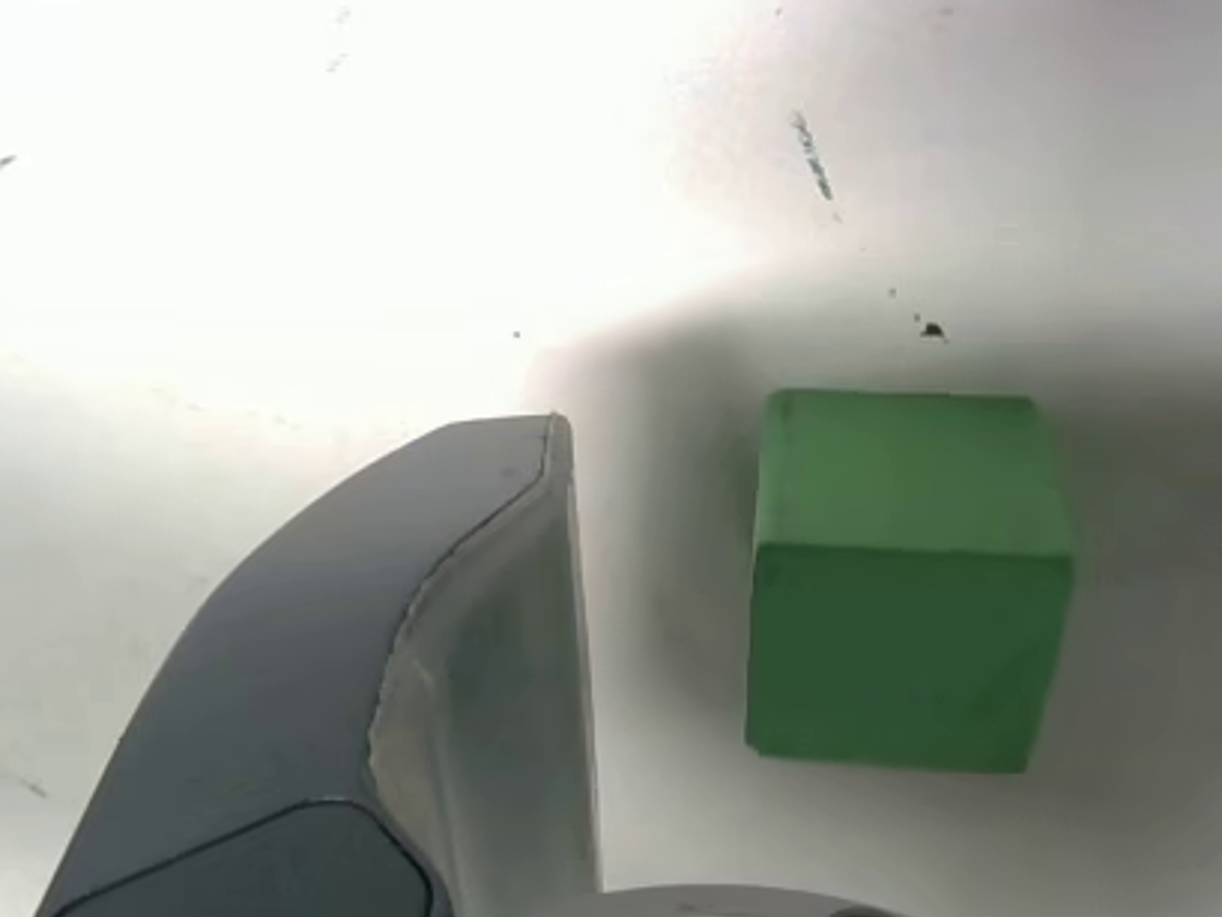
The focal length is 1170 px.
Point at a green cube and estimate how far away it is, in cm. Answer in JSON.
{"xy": [909, 533], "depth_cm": 15.1}
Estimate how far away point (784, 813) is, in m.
0.237
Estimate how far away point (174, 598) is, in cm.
23.1
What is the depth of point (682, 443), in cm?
18.9
